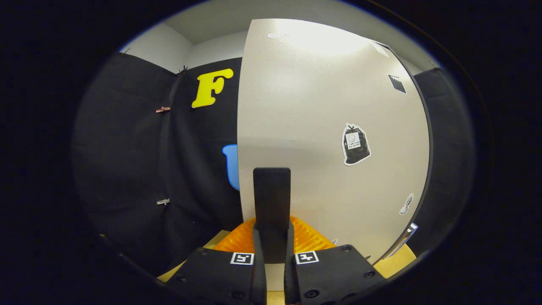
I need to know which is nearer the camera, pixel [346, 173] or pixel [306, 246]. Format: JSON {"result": "pixel [306, 246]"}
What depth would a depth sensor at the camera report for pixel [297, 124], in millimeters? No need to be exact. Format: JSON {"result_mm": 129}
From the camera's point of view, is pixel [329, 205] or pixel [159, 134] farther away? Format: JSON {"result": "pixel [159, 134]"}
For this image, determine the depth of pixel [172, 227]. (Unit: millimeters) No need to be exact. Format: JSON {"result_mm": 677}
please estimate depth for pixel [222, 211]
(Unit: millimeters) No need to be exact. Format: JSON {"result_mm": 745}
